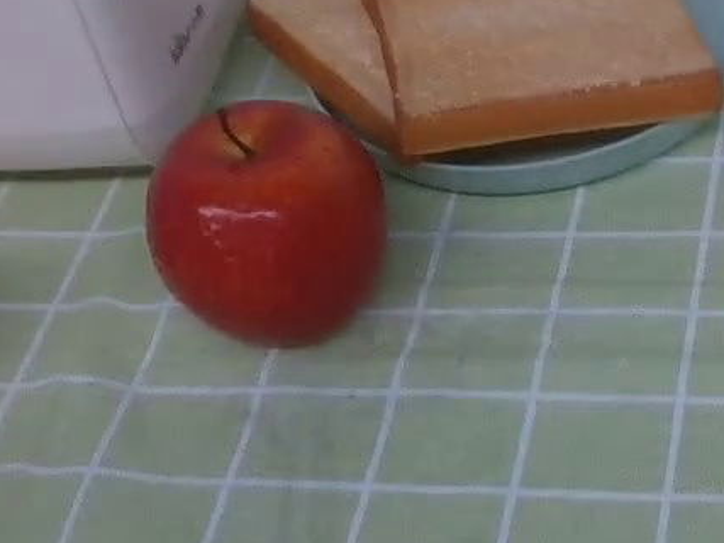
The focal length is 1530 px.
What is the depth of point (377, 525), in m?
0.48
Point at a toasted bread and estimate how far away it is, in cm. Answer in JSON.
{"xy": [541, 43], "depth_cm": 54.7}
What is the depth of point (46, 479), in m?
0.52
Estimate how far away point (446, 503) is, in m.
0.48
